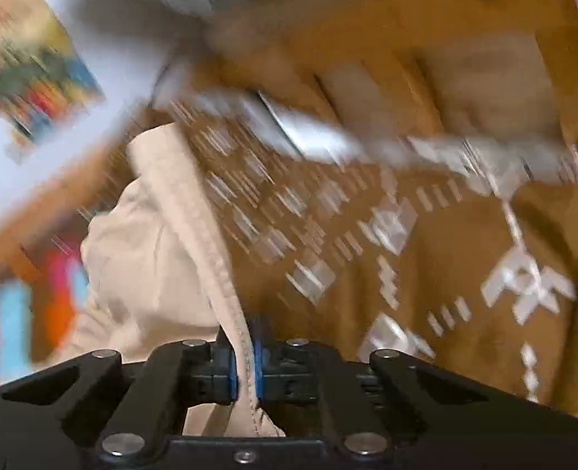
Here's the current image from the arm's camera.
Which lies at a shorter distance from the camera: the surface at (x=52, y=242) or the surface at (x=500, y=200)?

The surface at (x=500, y=200).

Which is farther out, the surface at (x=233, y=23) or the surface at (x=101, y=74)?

The surface at (x=101, y=74).

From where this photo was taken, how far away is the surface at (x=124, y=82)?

76.7 cm.

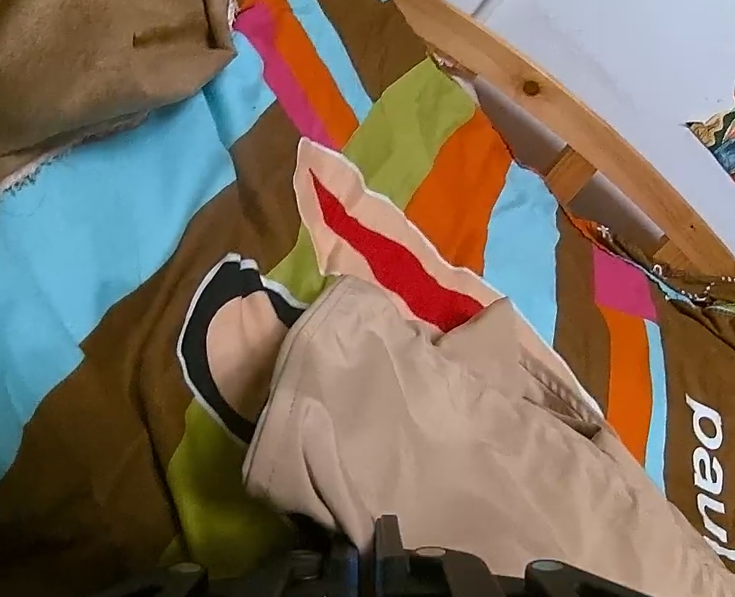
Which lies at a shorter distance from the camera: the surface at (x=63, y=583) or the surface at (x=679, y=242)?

The surface at (x=63, y=583).

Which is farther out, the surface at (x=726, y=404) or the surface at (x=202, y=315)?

The surface at (x=726, y=404).

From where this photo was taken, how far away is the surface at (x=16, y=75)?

13.1 cm.

